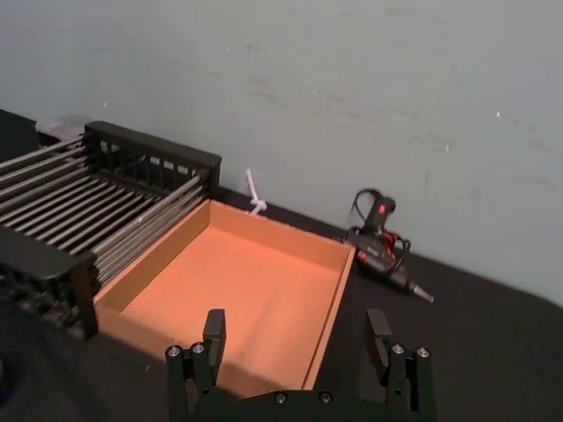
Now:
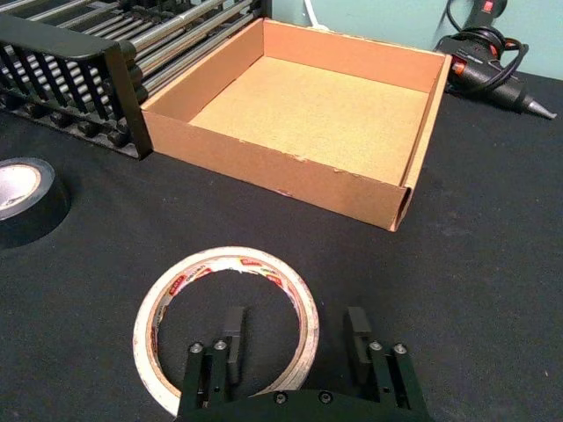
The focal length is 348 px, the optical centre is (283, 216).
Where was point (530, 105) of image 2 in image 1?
[415, 290]
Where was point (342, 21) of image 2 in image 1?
[277, 196]
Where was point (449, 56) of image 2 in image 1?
[353, 249]
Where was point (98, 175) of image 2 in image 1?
[42, 358]
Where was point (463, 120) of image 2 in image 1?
[364, 302]
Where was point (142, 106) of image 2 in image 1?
[94, 298]
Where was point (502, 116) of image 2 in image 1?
[395, 297]
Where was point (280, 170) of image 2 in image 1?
hidden
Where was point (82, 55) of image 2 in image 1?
[52, 275]
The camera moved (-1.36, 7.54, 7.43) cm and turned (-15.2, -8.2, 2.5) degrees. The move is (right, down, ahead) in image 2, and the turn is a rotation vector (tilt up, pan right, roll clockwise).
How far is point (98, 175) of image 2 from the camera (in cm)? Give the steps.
Match in image 1: (42, 358)
Lens distortion: small
With the camera's turn undone = (42, 358) rotated by (15.2, 8.2, -2.5) degrees = (126, 260)
Parallax in y = 260 - 175 = 85 px
Pixels from centre = 260 - 216 = 44 px
Depth = (focal length * move down - pixels from centre * move ahead) / parallax = (348 * 7.54 - 44 * 7.43) / 85 = (2623.92 - 326.92) / 85 = 2297 / 85 = 27.0 cm
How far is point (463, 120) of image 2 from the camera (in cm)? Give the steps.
Match in image 1: (364, 302)
Lens distortion: small
With the camera's turn undone = (364, 302) rotated by (15.2, 8.2, -2.5) degrees = (418, 205)
Parallax in y = 205 - 120 = 85 px
Pixels from centre = 205 - 216 = -11 px
Depth = (focal length * move down - pixels from centre * move ahead) / parallax = (348 * 7.54 - (-11) * 7.43) / 85 = (2623.92 - (-81.73)) / 85 = 2705.65 / 85 = 31.8 cm
